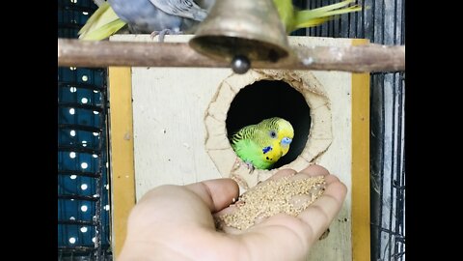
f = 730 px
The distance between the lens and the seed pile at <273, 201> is 50.4 cm.
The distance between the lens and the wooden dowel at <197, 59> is 34.6 cm.
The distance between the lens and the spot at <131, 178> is 54.0 cm.
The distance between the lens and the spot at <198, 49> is 34.0 cm.
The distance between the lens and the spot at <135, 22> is 60.9 cm.
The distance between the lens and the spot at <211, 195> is 49.7 cm.
